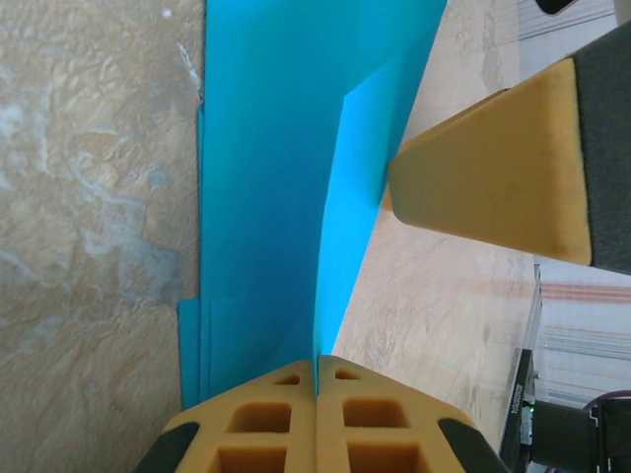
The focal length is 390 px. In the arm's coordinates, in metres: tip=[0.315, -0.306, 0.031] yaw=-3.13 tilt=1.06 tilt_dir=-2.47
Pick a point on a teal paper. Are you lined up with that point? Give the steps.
Teal paper: at (312, 81)
Going straight down, the gripper lands at: (275, 366)
Gap right in the image ~ 0.000 m
Gap up in the image ~ 0.077 m
Image right, in the arm's axes = (cos(yaw), sin(yaw)) = (cos(-3.13), sin(-3.13)) = (-1.000, -0.012)
Image up, in the arm's axes = (-sin(yaw), cos(yaw)) = (0.012, -1.000)
Move = gap right * image right + gap up * image up = 0.000 * (-1.000, -0.012) + 0.077 * (0.012, -1.000) = (0.001, -0.077) m
Target = tip + move = (0.315, -0.306) + (0.001, -0.077) = (0.316, -0.383) m
Distance to move = sqrt(0.001**2 + (-0.077)**2) = 0.077 m
Lined up (within 0.02 m)? 0.077 >= 0.02, so no
